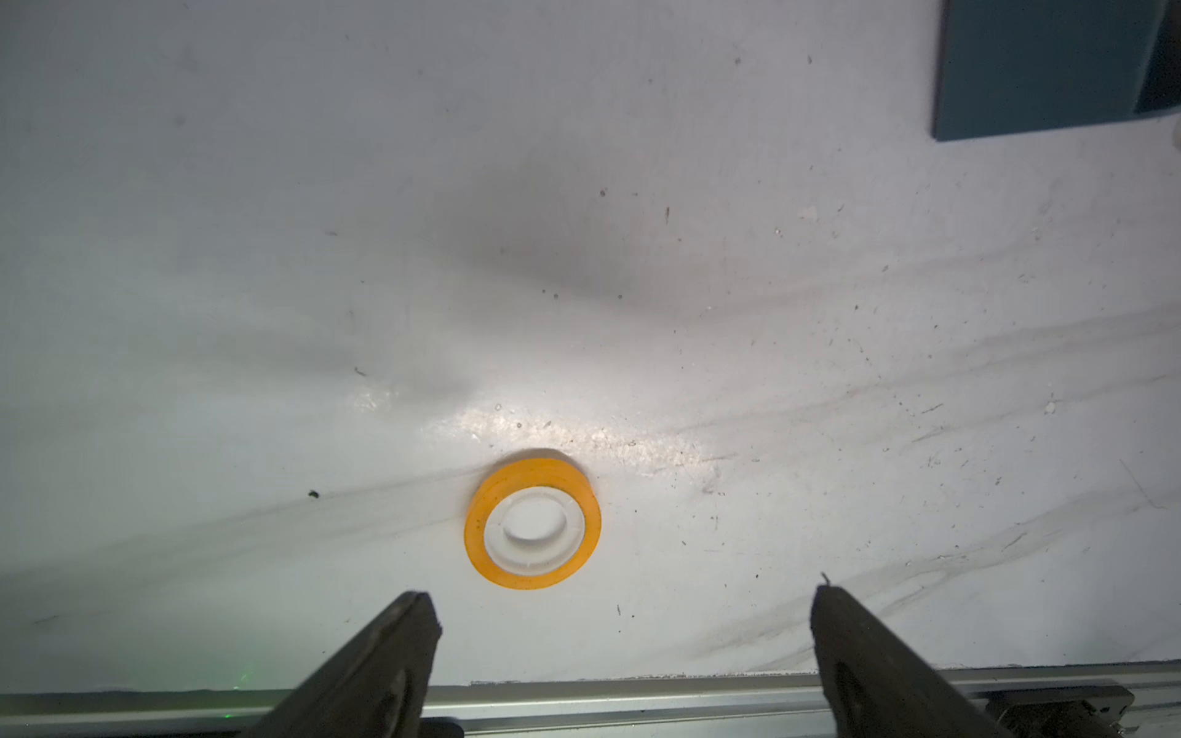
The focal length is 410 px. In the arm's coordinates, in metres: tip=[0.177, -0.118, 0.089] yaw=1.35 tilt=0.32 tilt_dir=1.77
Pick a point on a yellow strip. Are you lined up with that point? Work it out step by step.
Yellow strip: pixel (535, 472)
Going straight down, the gripper lands at: (550, 438)
Offset right in the image ≈ -0.007 m
Offset up in the image ≈ -0.009 m
Image right, in the arm's axes = (cos(yaw), sin(yaw)) = (cos(1.35), sin(1.35)) = (0.219, 0.976)
Image up, in the arm's axes = (-sin(yaw), cos(yaw)) = (-0.976, 0.219)
Move = offset right × image right + offset up × image up = -0.007 × (0.219, 0.976) + (-0.009) × (-0.976, 0.219) = (0.007, -0.009) m
Target = tip + move = (0.177, -0.118) + (0.007, -0.009) = (0.184, -0.127) m
Length of the move = √(0.007² + (-0.009)²) = 0.011 m
Lined up (within 0.02 m)? 0.011 < 0.02, so yes
